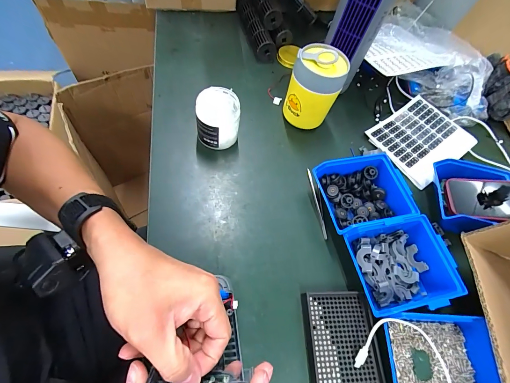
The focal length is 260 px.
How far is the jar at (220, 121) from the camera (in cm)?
46.3
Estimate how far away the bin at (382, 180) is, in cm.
43.1
